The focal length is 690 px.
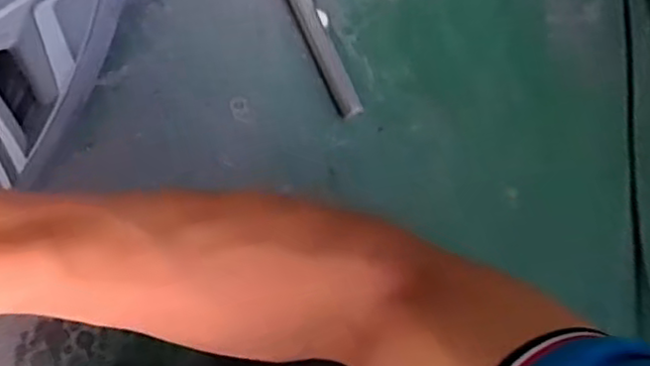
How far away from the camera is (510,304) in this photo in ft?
1.096

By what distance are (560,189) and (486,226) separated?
0.344ft

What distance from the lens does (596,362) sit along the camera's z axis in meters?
0.282

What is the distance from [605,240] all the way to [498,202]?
133mm

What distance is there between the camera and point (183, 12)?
2.950ft

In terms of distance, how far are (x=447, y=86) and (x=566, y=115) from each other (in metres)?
0.160

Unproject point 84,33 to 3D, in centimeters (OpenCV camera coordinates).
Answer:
(-25.8, -16.1, 71.7)

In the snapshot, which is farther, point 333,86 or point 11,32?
point 333,86

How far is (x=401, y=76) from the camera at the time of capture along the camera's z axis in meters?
0.920

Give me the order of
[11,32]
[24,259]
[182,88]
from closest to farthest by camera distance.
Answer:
[24,259] → [11,32] → [182,88]

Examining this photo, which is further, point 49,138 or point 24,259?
point 49,138

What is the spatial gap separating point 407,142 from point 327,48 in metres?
0.162

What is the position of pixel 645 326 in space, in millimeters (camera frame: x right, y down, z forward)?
(390, 173, 892)

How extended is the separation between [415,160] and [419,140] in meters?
0.027

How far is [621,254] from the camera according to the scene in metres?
0.881

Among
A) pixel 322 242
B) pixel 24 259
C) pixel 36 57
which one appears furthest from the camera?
pixel 36 57

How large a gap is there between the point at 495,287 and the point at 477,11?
2.299 ft

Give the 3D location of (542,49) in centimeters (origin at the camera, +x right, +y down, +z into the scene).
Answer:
(29.7, -18.5, 96.2)

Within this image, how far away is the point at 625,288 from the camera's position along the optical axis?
88.8 centimetres

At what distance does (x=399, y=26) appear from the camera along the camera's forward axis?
940 millimetres

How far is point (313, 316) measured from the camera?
354 millimetres

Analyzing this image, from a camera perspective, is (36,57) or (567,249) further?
(567,249)

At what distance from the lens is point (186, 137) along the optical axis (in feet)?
2.886
